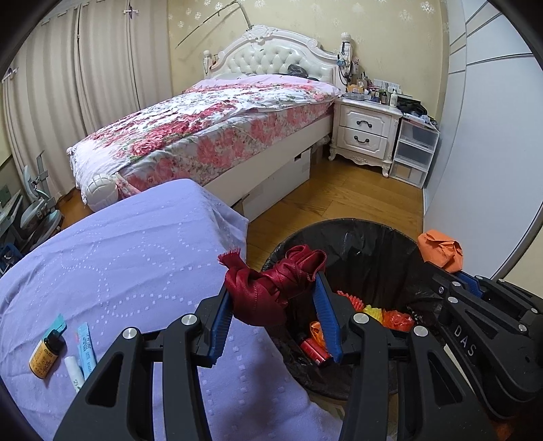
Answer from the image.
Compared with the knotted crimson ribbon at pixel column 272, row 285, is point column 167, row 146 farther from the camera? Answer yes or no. Yes.
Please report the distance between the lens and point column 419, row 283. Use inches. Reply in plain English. The camera sees point column 419, row 283 at a depth of 10.5in.
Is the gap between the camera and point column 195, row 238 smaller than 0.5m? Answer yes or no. Yes.
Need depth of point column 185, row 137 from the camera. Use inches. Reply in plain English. Point column 185, row 137 is at a depth of 22.3in.
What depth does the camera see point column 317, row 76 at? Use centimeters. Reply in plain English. The depth of point column 317, row 76 is 154.2cm.
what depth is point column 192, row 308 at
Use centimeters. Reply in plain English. Point column 192, row 308 appears at a camera distance of 14.8cm.
